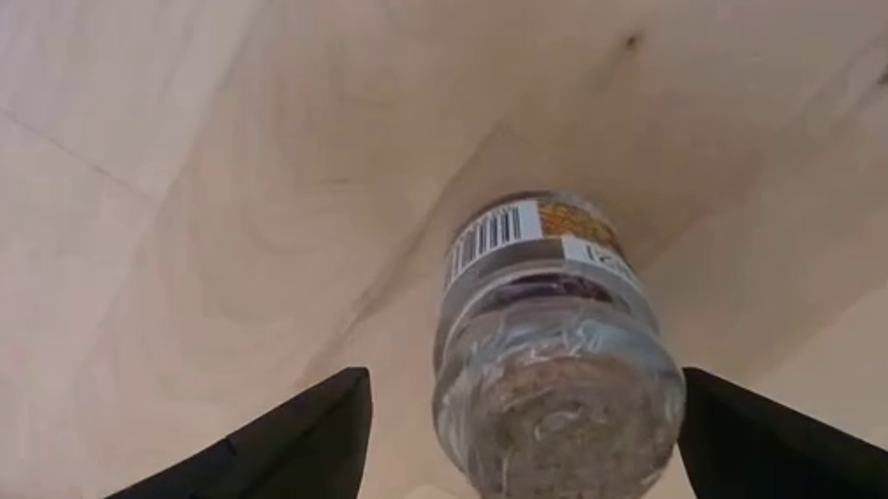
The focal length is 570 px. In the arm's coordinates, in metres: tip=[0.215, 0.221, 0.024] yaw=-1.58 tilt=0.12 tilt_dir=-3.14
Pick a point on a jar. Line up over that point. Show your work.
Jar: at (555, 371)
Going straight down, the gripper lands at: (520, 401)
Gap right in the image ≈ 0.002 m
Gap up in the image ≈ 0.025 m
Image right, in the arm's axes = (cos(yaw), sin(yaw)) = (cos(-1.58), sin(-1.58)) = (-0.009, -1.000)
Image up, in the arm's axes = (-sin(yaw), cos(yaw)) = (1.000, -0.009)
Move = gap right * image right + gap up * image up = 0.002 * (-0.009, -1.000) + 0.025 * (1.000, -0.009) = (0.025, -0.002) m
Goal = tip + move = (0.215, 0.221) + (0.025, -0.002) = (0.240, 0.219) m
Length of the move = sqrt(0.025^2 + (-0.002)^2) = 0.025 m
Already lined up (within 0.02 m)? 0.025 >= 0.02, so no
